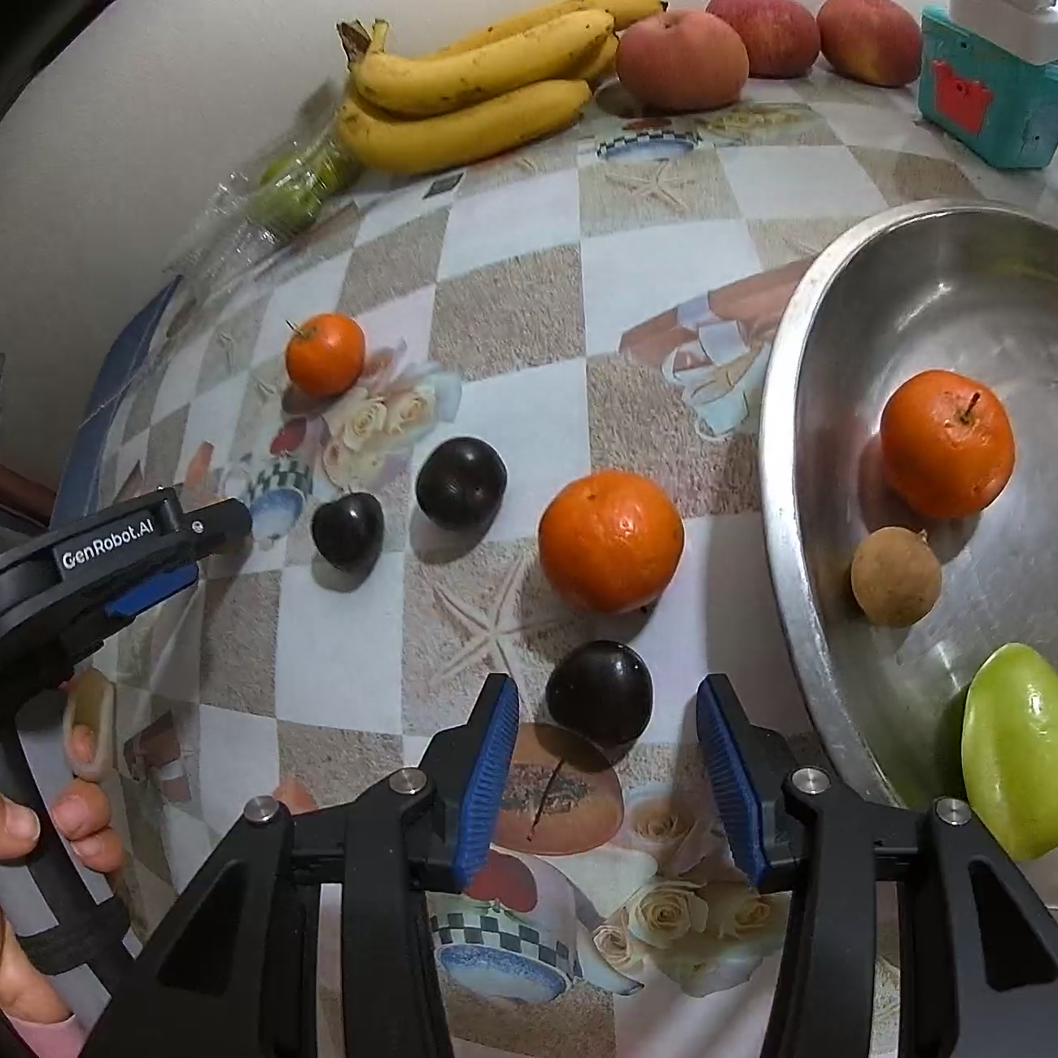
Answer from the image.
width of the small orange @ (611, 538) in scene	35 mm
